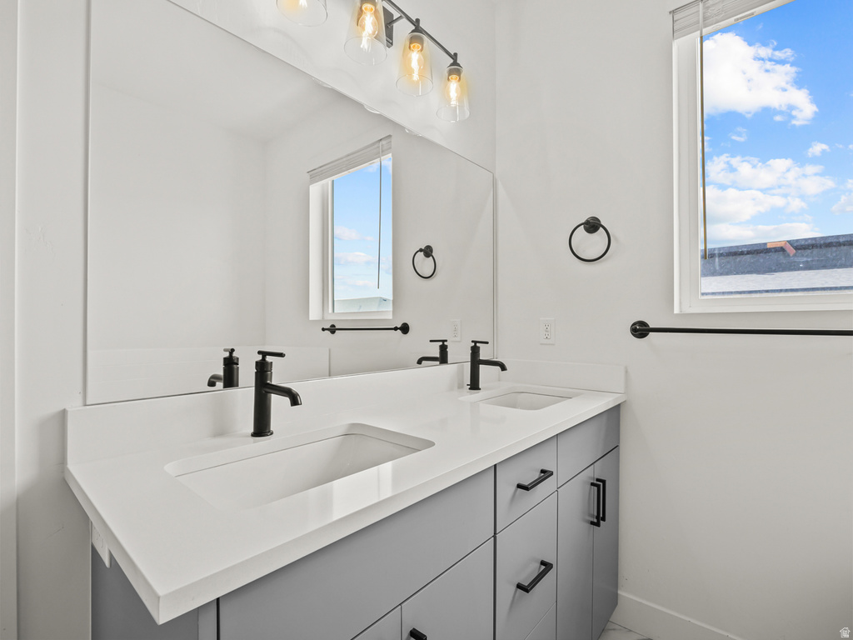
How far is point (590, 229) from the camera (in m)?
1.533
